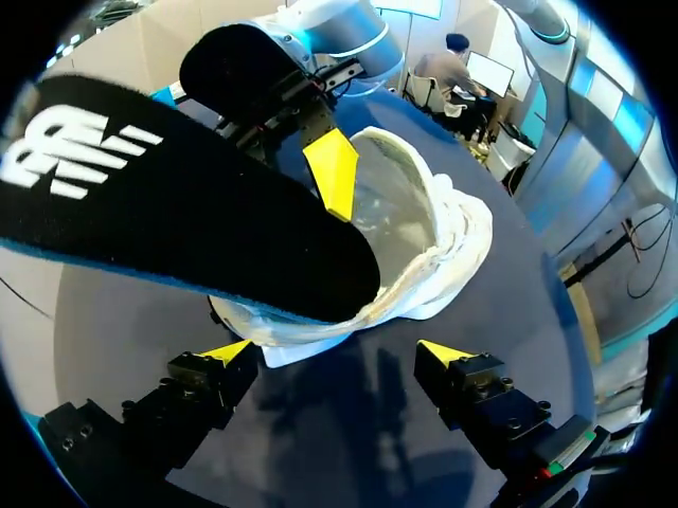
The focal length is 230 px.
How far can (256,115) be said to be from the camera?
12.5 cm

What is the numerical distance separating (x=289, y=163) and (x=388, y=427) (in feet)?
1.191

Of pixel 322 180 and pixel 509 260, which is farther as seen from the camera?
pixel 509 260

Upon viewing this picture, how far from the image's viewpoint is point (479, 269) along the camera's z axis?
9.35 inches

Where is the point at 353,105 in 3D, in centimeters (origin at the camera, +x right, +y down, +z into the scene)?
(4.0, -37.8, 45.5)

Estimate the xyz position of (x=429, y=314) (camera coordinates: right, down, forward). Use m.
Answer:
(0.089, 0.053, 0.198)

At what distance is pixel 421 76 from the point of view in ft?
4.328

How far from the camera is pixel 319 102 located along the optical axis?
0.372 ft

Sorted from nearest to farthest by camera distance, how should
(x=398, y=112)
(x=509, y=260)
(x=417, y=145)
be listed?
(x=509, y=260), (x=417, y=145), (x=398, y=112)

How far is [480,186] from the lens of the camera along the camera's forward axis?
1.046 ft

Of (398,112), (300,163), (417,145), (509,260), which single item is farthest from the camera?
(398,112)

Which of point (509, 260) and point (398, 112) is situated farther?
point (398, 112)

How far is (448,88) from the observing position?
4.325ft

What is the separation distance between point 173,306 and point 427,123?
59.4 cm

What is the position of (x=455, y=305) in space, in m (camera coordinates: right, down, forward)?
(0.128, 0.050, 0.215)

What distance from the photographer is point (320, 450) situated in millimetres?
143

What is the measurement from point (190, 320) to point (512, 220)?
47.4cm

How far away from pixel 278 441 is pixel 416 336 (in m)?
0.166

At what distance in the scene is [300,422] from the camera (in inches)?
6.17

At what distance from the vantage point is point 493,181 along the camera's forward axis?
0.332 meters

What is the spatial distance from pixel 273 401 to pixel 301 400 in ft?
0.083

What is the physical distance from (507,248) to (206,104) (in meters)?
0.381

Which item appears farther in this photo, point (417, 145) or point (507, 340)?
point (417, 145)
